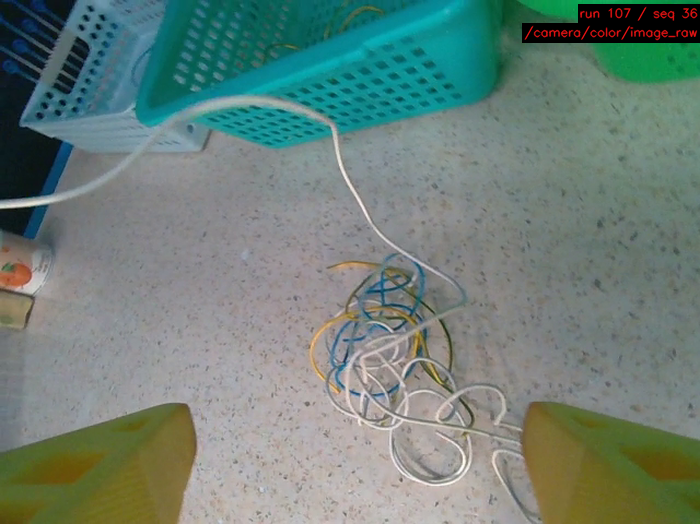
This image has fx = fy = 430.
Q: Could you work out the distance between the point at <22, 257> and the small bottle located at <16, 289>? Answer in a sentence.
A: It comes to 4.1cm.
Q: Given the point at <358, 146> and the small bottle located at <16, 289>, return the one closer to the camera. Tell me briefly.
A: the point at <358, 146>
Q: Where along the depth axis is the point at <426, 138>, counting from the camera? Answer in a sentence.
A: It's roughly 28.8cm from the lens.
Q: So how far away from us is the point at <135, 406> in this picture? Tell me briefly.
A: 36.8cm, roughly.
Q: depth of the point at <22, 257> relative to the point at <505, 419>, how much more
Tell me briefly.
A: 31.2cm behind.
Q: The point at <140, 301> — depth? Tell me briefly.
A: Roughly 41.2cm.
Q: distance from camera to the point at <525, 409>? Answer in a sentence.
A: It's 20.6cm away.
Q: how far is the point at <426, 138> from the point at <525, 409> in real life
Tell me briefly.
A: Roughly 17.9cm.
